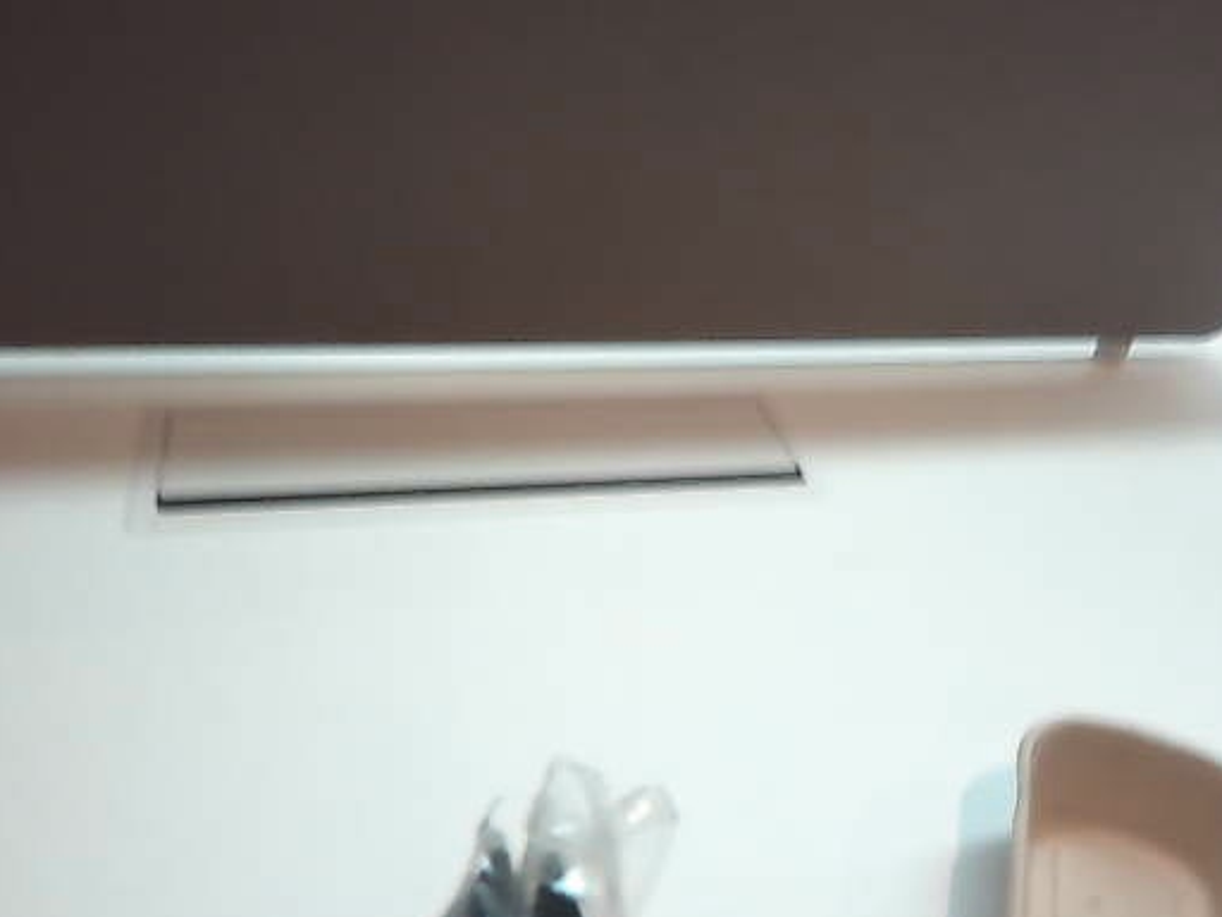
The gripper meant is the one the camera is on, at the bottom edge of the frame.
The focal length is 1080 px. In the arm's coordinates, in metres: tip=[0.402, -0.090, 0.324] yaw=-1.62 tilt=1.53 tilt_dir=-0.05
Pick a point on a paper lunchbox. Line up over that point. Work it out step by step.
Paper lunchbox: pixel (1142, 899)
Spot straight below the gripper: below the picture
Gap right in the picture ≈ 0.246 m
Gap up in the picture ≈ 0.230 m
Picture right, in the arm's axes = (cos(yaw), sin(yaw)) = (cos(-1.62), sin(-1.62)) = (-0.049, -0.999)
Picture up, in the arm's axes = (-sin(yaw), cos(yaw)) = (0.999, -0.049)
Move = gap right × picture right + gap up × picture up = 0.246 × (-0.049, -0.999) + 0.230 × (0.999, -0.049) = (0.218, -0.257) m
Goal = tip + move = (0.402, -0.090) + (0.218, -0.257) = (0.620, -0.347) m
Distance to move = √(0.218² + (-0.257)²) = 0.337 m
Lined up already (within 0.02 m)? 0.337 ≥ 0.02, so no
